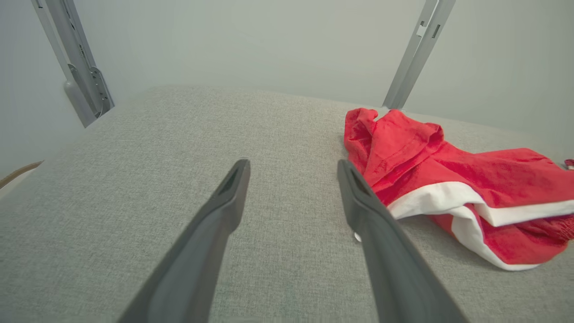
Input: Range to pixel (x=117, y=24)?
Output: Looks like 614 mm.
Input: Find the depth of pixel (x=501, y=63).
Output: Estimated at 624 mm.
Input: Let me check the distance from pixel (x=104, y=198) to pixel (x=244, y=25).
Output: About 572 mm apart.
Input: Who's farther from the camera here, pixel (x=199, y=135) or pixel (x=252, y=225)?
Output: The more distant is pixel (x=199, y=135).
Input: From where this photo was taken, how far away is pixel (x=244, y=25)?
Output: Roughly 607 mm from the viewpoint.
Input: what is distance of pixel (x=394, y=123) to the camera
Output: Approximately 251 mm.
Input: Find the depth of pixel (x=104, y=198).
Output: Depth: 206 mm.
